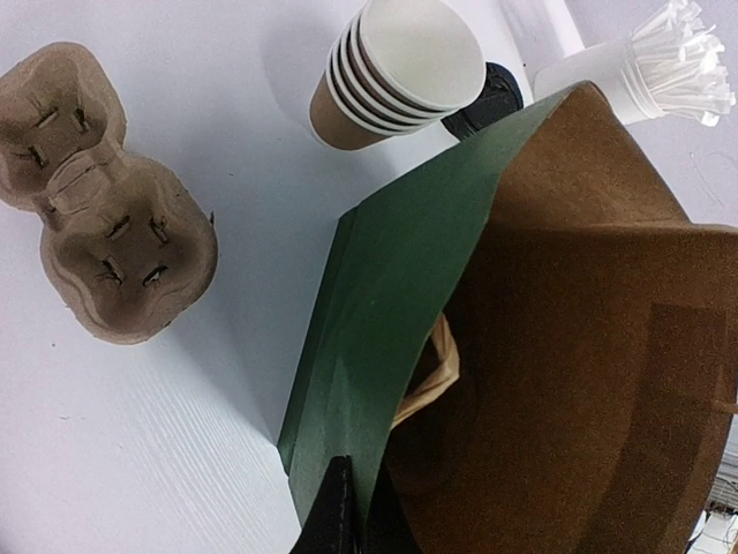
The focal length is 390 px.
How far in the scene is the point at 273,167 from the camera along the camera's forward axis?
310mm

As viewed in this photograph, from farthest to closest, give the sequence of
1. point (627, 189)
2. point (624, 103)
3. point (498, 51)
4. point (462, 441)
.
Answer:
point (498, 51), point (624, 103), point (462, 441), point (627, 189)

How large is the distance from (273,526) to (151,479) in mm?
122

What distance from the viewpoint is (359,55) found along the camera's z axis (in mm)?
199

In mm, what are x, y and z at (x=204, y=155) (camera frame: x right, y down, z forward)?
(-123, -92, 289)

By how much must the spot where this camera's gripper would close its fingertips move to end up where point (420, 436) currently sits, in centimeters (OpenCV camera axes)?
(4.5, 6.8, 17.2)

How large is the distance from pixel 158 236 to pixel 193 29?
18.9 cm

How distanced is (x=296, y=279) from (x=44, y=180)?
0.214 m

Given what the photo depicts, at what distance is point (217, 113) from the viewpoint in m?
0.291

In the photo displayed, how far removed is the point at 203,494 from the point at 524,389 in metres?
0.274

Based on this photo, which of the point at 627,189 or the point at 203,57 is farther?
the point at 203,57

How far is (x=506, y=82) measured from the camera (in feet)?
1.166

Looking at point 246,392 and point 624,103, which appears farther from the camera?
point 624,103

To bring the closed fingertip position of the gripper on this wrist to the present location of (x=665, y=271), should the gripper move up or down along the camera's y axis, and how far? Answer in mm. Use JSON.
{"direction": "up", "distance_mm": 52}

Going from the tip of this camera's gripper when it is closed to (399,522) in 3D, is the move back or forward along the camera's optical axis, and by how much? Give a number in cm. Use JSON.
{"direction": "back", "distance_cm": 3.0}

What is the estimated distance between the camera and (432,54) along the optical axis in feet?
0.676

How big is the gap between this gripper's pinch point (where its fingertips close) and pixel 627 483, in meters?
0.142

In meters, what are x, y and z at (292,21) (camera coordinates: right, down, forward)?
(-0.062, -0.233, 0.314)

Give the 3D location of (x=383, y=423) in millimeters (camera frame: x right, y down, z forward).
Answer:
(5, 32, 78)

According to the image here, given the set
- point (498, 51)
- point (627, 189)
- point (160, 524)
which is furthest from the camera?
point (498, 51)

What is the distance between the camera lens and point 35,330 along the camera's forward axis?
0.768ft

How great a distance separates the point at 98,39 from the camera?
0.247m

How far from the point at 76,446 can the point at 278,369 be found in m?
0.191

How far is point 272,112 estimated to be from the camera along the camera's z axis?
309 mm

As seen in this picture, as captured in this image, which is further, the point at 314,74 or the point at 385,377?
the point at 314,74

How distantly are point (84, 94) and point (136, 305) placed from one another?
0.484ft

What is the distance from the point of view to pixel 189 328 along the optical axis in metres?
0.285
